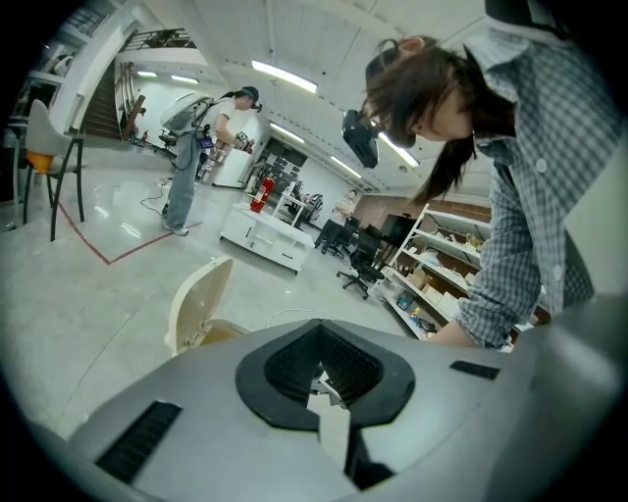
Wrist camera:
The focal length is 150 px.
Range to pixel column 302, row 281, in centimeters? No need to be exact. 172 cm
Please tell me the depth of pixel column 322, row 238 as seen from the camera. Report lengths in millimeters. 3603 mm
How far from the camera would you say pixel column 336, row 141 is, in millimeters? 3785 mm
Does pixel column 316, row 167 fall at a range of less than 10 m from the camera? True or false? True
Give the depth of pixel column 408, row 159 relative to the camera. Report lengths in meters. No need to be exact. 2.19 m
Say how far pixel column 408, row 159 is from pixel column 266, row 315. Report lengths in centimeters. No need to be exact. 316 cm
